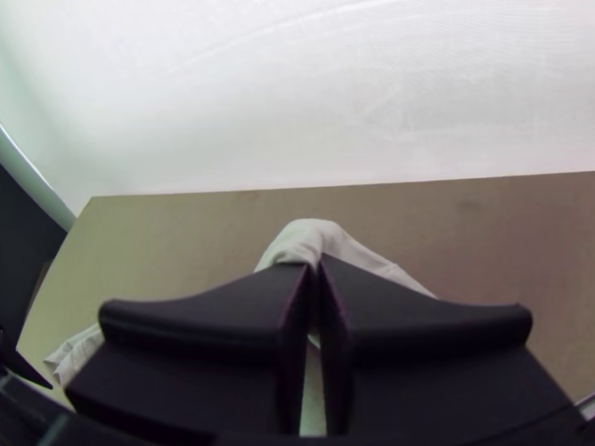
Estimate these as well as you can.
The spot at pixel (150, 140) and the spot at pixel (394, 230) differ in depth, and the closer of them is the spot at pixel (394, 230).
The distance between the lens and the spot at pixel (132, 125) is 46cm.
In this image, the depth of the spot at pixel (392, 12) is roughly 23cm.
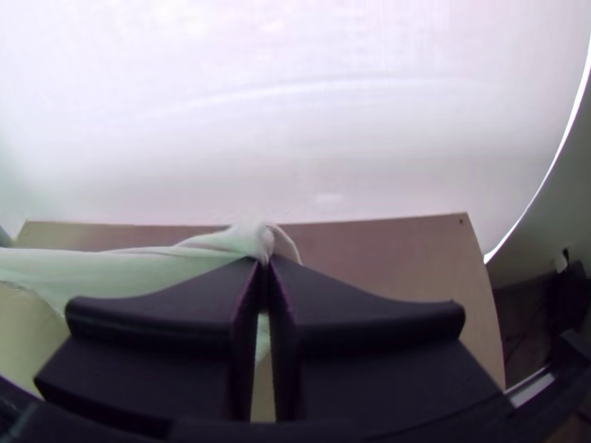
The spot at pixel (313, 39) and the spot at pixel (347, 93) differ in depth, and the closer of them is the spot at pixel (313, 39).
The distance between the lens and the spot at pixel (457, 321) is 4cm.
In this image, the depth of the spot at pixel (309, 207) is roughly 53cm.
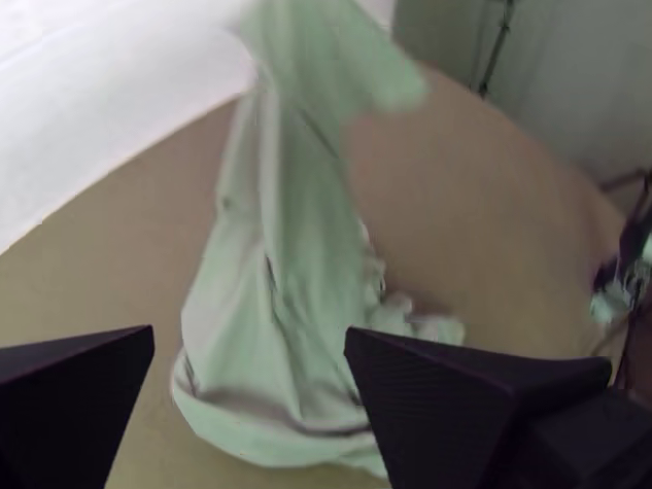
The spot at pixel (170, 94) and the spot at pixel (157, 270) differ in depth, and the closer of them is the spot at pixel (157, 270).
The distance between the lens and the spot at pixel (168, 470) is 26cm.
In this image, the depth of the spot at pixel (405, 390) is roughly 8cm.
